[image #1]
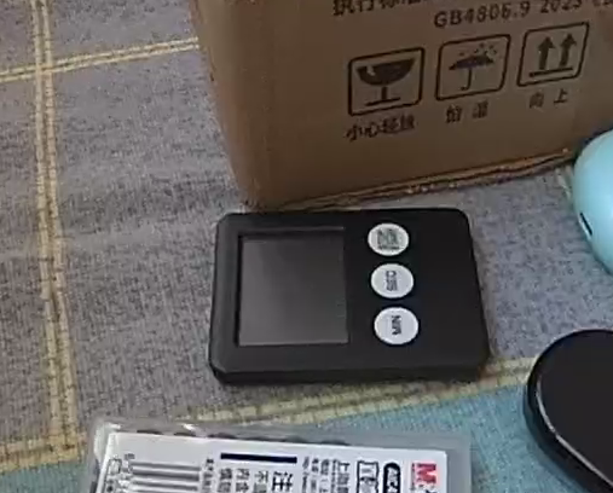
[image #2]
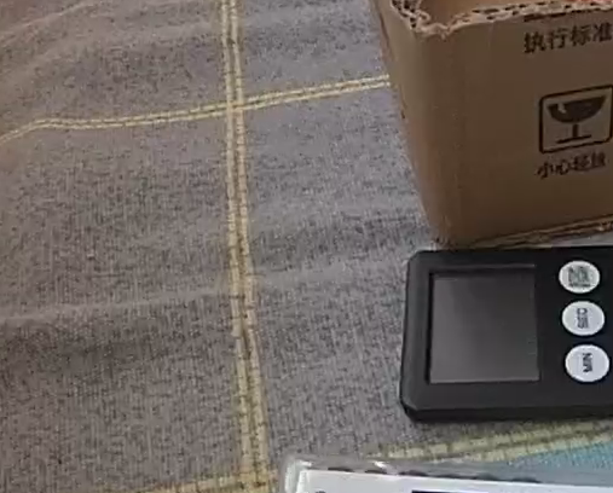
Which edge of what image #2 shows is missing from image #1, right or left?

Left.

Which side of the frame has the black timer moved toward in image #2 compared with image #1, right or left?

Right.

